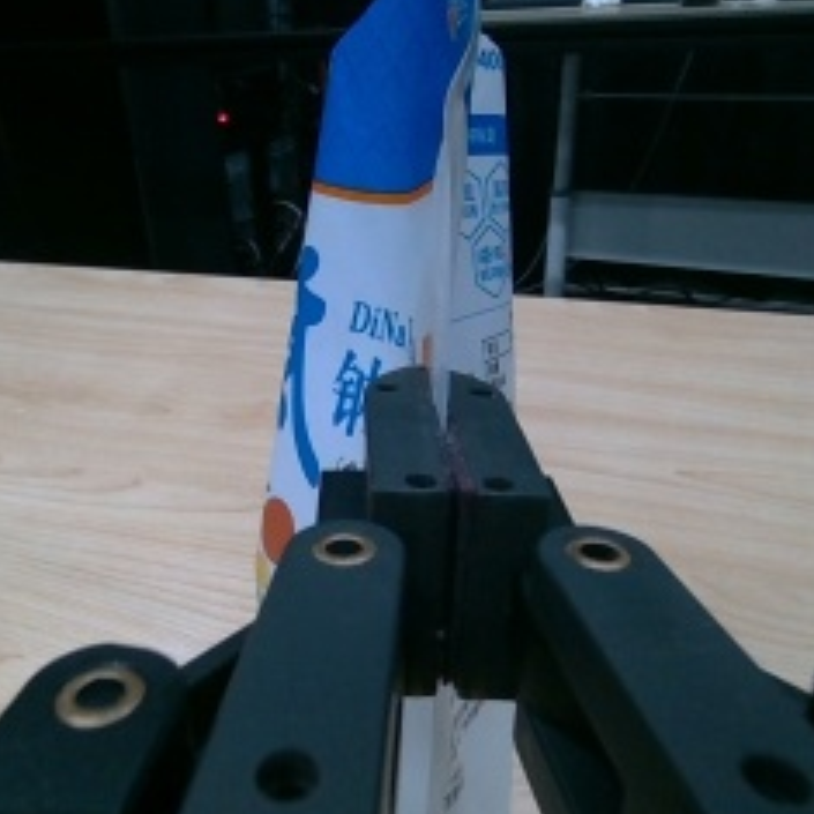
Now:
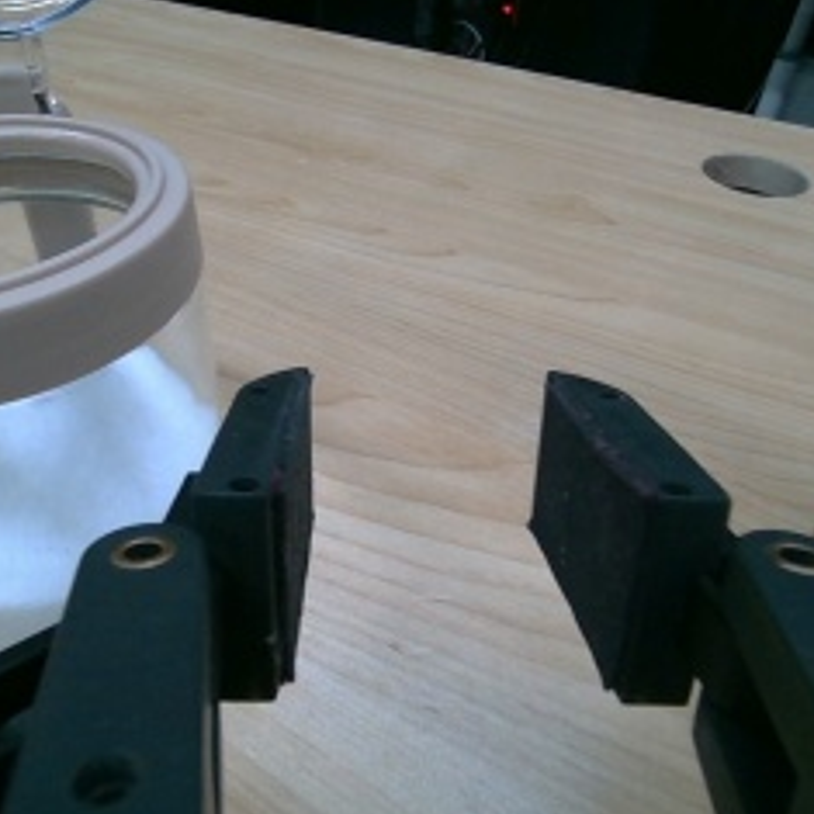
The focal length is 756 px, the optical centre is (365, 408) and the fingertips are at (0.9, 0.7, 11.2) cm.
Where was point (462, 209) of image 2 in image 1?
[158, 434]
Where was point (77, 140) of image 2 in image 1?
out of view
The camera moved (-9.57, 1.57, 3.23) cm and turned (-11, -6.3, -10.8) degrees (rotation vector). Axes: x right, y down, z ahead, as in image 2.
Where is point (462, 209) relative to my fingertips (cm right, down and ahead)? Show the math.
Match in image 1: (158, 434)
Lens distortion: small
Without the rotation = (158, 434) rotated by (11, 6.3, 10.8) degrees = (255, 258)
Shift in x = 255 - 462 = -207 px
Pixels from centre = 255 - 365 = -110 px
Depth = (focal length * move right - pixels from centre * move ahead) / shift = (756 * (-9.57) - (-110) * 3.23) / (-207) = (-7234.92 - (-355.3)) / (-207) = -6879.62 / (-207) = 33.2 cm
Right of the camera = (x - centre x) * depth / focal length = (462 - 365) * 33.2 / 756 = 4.3 cm
Down from the camera = (y - centre y) * depth / focal length = (209 - 408) * 33.2 / 756 = -8.7 cm
Offset = (right, down, depth) - fingertips = (4.3, -8.7, 33.2) - (0.9, 0.7, 11.2) = (3.4, -9.4, 22.0) cm
Between the fingers? no
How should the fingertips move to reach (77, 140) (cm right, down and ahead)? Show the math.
Match in image 1: out of view, so can't triangulate
Depth: about 15.1 cm
Right of the camera = (x - centre x) * depth / focal length = (77 - 365) * 15.1 / 756 = -5.8 cm
Down from the camera = (y - centre y) * depth / focal length = (140 - 408) * 15.1 / 756 = -5.4 cm
Offset = (right, down, depth) - fingertips = (-5.8, -5.4, 15.1) - (0.9, 0.7, 11.2) = (-6.7, -6.1, 3.9) cm
Between the fingers? no
